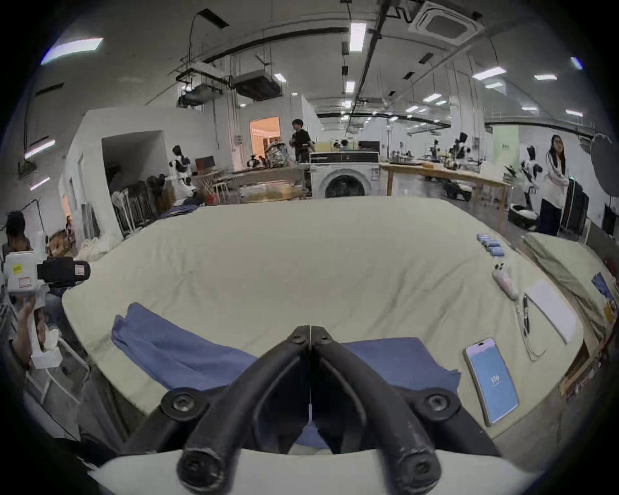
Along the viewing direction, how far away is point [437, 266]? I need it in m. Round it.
0.41
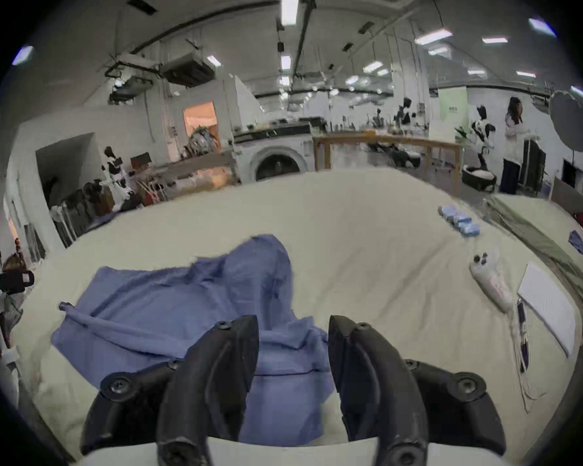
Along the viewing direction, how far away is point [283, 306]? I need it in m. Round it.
0.23
